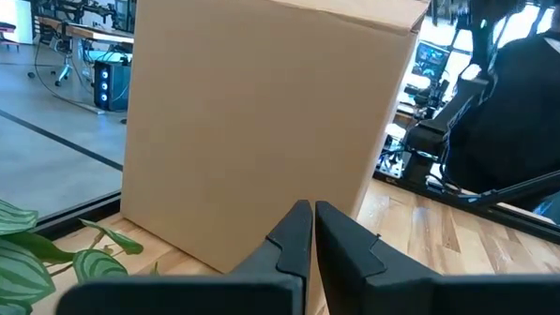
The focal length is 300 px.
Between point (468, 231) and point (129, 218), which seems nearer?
point (129, 218)

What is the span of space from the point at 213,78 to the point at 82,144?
88.70 inches

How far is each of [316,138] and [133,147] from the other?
208mm

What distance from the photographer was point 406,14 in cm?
23.0

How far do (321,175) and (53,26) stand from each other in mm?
3966

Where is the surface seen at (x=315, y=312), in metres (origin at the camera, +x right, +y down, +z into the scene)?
(0.035, 0.151, 0.290)

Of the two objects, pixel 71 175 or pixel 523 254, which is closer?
pixel 523 254

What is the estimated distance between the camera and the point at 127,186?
360 mm

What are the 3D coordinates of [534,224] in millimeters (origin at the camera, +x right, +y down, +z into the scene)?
(518, 137, 596)

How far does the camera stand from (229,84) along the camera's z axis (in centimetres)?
27.3

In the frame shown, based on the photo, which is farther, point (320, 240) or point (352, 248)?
point (320, 240)

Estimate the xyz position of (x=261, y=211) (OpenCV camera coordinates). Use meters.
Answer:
(-0.018, 0.054, 0.302)

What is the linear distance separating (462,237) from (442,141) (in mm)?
247

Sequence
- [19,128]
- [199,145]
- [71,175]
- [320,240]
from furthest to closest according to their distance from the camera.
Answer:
[19,128] → [71,175] → [199,145] → [320,240]

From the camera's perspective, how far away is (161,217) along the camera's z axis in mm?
348

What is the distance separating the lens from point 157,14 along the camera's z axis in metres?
0.287

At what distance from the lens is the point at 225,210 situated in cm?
31.6

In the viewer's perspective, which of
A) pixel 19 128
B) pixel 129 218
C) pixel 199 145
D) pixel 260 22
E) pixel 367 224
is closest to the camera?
pixel 260 22

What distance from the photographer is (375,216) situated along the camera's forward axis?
19.55 inches

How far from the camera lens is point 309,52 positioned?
0.786 feet

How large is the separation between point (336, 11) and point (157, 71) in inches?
7.12

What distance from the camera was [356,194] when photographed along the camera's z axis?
0.266 m

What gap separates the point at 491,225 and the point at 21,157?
2.313 meters
